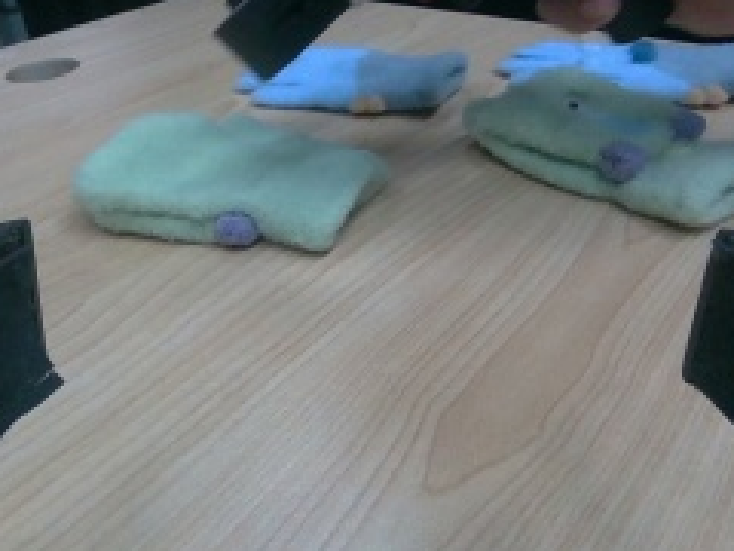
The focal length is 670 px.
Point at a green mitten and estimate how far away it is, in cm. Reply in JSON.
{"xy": [233, 182], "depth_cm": 25.4}
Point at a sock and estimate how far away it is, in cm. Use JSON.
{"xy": [704, 74], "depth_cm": 32.8}
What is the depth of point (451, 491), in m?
0.152
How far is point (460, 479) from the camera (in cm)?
15.5
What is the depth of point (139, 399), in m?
0.184
